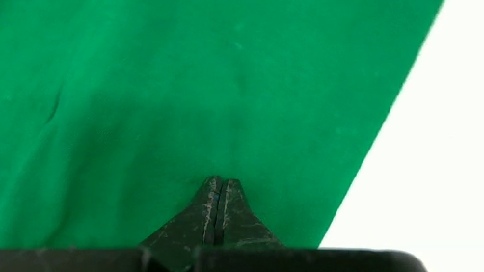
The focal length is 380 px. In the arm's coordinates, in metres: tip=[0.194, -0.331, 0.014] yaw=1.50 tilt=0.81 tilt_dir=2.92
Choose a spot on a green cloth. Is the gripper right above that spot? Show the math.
Green cloth: at (130, 55)
Going straight down, the gripper lands at: (223, 187)
Gap right in the image ≈ -0.035 m
Gap up in the image ≈ 0.051 m
Image right, in the arm's axes = (cos(yaw), sin(yaw)) = (cos(1.50), sin(1.50)) = (0.071, 0.997)
Image up, in the arm's axes = (-sin(yaw), cos(yaw)) = (-0.997, 0.071)
Move = gap right · image right + gap up · image up = -0.035 · (0.071, 0.997) + 0.051 · (-0.997, 0.071) = (-0.053, -0.031) m
Target = tip + move = (0.194, -0.331) + (-0.053, -0.031) = (0.141, -0.362) m
Distance to move = √((-0.053)² + (-0.031)²) = 0.061 m
Lined up (within 0.02 m)? 0.061 ≥ 0.02, so no
